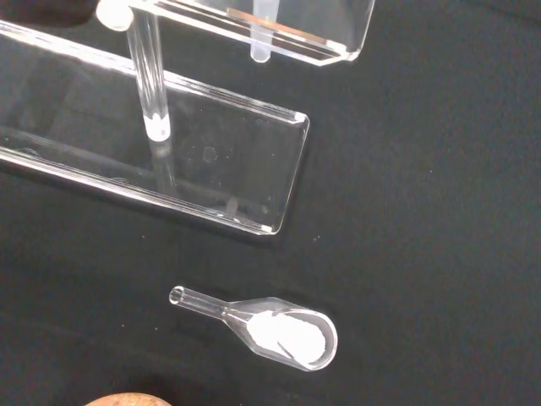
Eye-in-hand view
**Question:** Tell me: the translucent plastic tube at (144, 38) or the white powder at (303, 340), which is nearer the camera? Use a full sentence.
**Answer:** In the comparison between the translucent plastic tube at (144, 38) and the white powder at (303, 340), the closer to the camera is the translucent plastic tube.

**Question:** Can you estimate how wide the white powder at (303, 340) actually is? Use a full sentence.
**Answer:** The breadth of the white powder at (303, 340) is about 2.4 centimeters.

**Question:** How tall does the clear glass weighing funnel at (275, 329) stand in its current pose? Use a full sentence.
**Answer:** The clear glass weighing funnel at (275, 329) stands 2.0 centimeters high.

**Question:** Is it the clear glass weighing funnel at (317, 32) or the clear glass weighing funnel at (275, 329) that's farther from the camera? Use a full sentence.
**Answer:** Of the clear glass weighing funnel at (317, 32) and the clear glass weighing funnel at (275, 329), the more distant from the viewpoint is the clear glass weighing funnel at (275, 329).

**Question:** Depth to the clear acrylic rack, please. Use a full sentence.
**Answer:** The camera sees the clear acrylic rack at a depth of 36.3 centimeters.

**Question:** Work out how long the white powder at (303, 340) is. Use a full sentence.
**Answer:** The span of the white powder at (303, 340) along its longest direction is 5.0 centimeters.

